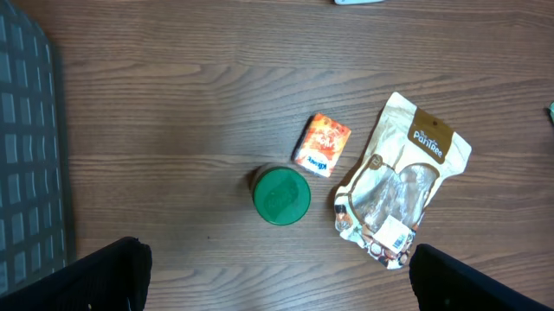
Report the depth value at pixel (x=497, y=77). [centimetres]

About 43.7cm.

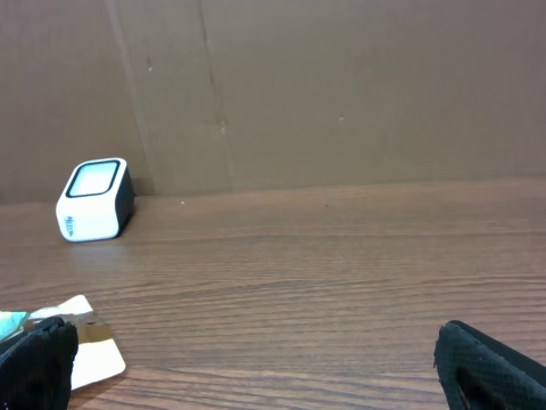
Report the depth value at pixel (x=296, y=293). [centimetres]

About 39.0cm.

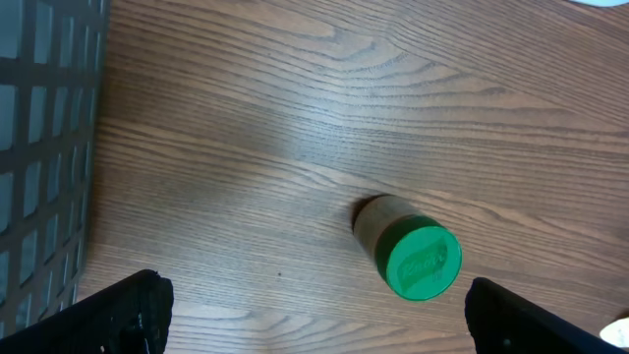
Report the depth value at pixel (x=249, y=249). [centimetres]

About 31.0cm.

